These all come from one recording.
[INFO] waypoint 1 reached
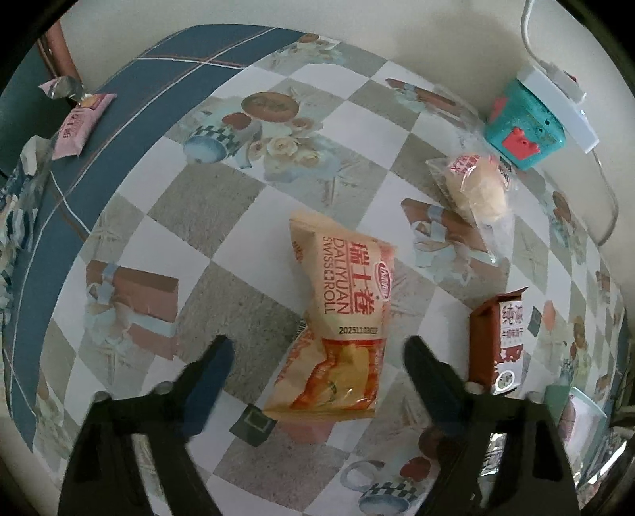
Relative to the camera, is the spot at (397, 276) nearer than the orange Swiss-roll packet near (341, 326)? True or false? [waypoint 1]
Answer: False
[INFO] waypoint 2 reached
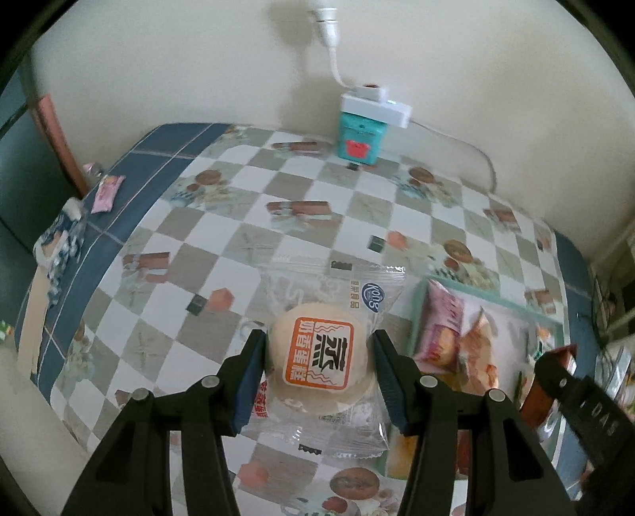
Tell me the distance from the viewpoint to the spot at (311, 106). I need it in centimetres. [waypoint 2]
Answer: 40.6 centimetres
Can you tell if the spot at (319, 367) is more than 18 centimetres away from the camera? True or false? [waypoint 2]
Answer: False
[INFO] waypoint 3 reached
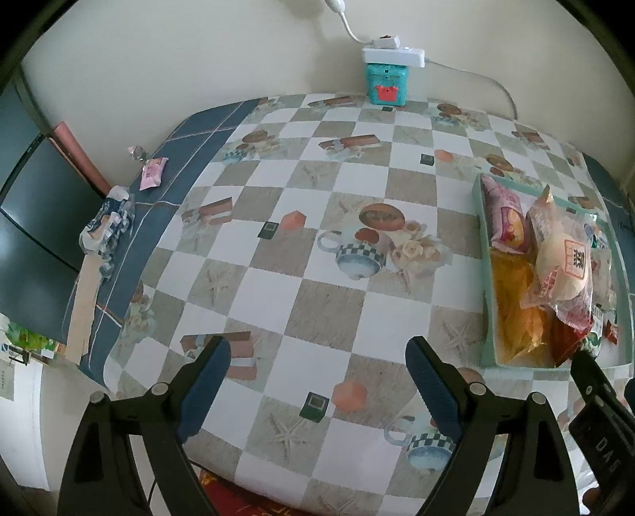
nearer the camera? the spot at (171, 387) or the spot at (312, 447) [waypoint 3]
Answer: The spot at (171, 387)
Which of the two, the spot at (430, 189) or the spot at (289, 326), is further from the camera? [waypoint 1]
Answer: The spot at (430, 189)
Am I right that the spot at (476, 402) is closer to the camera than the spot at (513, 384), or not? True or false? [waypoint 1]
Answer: True
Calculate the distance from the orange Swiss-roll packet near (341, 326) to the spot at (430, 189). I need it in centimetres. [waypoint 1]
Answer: 13.6 centimetres
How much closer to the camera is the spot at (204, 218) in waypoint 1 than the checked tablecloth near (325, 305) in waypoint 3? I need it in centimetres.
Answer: 9.1 centimetres
